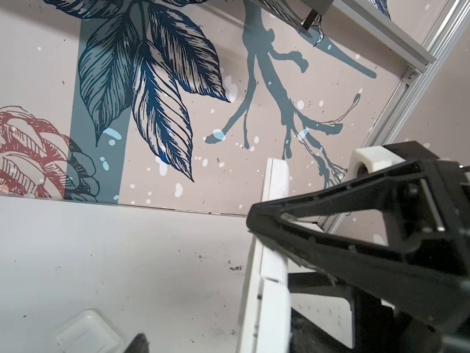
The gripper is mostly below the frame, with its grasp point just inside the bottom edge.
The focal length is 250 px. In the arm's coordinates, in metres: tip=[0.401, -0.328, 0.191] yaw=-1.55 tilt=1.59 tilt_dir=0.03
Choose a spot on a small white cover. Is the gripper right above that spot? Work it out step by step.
Small white cover: pixel (87, 339)
Where the gripper would land: below the picture
Gap right in the picture ≈ -0.068 m
Gap up in the picture ≈ 0.107 m
Picture right, in the arm's axes = (cos(yaw), sin(yaw)) = (cos(-1.55), sin(-1.55)) = (0.021, -1.000)
Picture up, in the arm's axes = (-sin(yaw), cos(yaw)) = (1.000, 0.021)
Move = gap right · picture right + gap up · picture up = -0.068 · (0.021, -1.000) + 0.107 · (1.000, 0.021) = (0.106, 0.070) m
New position = tip + move = (0.401, -0.328) + (0.106, 0.070) = (0.507, -0.258) m
Distance to move = √(0.106² + 0.070²) = 0.127 m
Lined up (within 0.02 m)? 0.127 ≥ 0.02, so no
